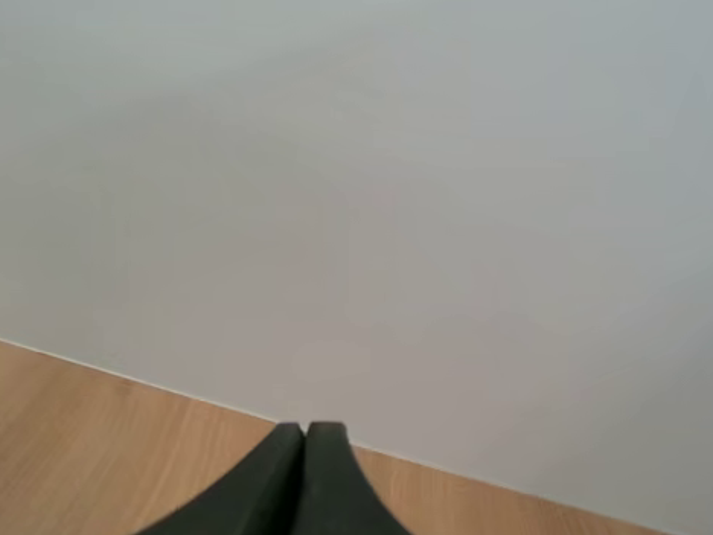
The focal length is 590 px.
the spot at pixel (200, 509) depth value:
7.5 centimetres
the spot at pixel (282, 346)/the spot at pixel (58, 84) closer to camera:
The spot at pixel (58, 84)
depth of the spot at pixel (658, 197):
37.5 centimetres
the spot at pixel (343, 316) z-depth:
42.1 centimetres
